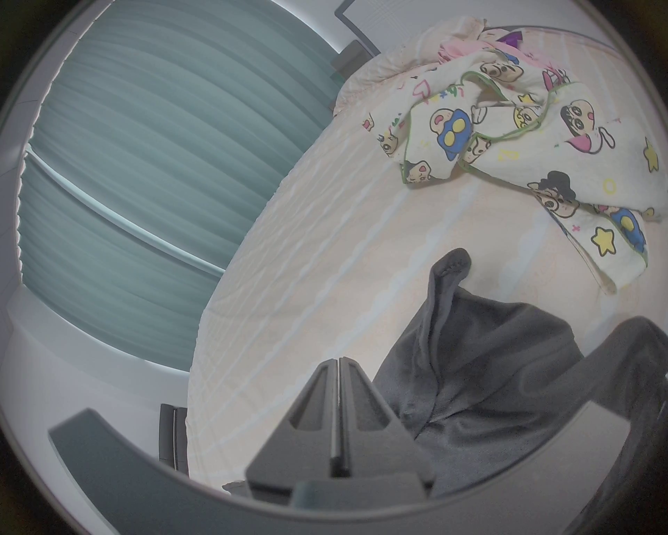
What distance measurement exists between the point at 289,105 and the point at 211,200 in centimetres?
81.2

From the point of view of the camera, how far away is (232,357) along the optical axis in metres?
0.387

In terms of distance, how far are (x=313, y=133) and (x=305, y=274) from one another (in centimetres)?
121.8

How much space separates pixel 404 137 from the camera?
16.9cm

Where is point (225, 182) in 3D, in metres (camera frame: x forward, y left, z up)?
(1.009, 0.706, 0.557)

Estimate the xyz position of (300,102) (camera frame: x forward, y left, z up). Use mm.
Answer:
(924, 220, 1093)

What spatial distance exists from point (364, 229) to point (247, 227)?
1216mm

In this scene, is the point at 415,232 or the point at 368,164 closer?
the point at 415,232

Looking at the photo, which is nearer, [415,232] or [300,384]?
[415,232]

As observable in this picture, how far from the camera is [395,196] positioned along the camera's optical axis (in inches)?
8.68

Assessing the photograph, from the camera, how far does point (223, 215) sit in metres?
1.105

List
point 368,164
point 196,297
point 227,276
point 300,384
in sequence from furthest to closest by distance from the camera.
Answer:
point 196,297 > point 227,276 > point 368,164 > point 300,384

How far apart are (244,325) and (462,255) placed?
44.6 centimetres

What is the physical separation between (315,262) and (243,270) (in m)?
0.448

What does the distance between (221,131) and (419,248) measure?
1308 millimetres

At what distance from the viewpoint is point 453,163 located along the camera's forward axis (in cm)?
13.8

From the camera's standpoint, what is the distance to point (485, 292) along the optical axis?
0.109 meters

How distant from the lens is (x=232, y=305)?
0.548 m

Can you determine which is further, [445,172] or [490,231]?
[445,172]

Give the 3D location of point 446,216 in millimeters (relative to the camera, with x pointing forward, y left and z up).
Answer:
(158, -112, 51)

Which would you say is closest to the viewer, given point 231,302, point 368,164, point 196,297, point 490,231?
point 490,231

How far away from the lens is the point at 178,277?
114.6cm

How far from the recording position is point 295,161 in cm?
112.4
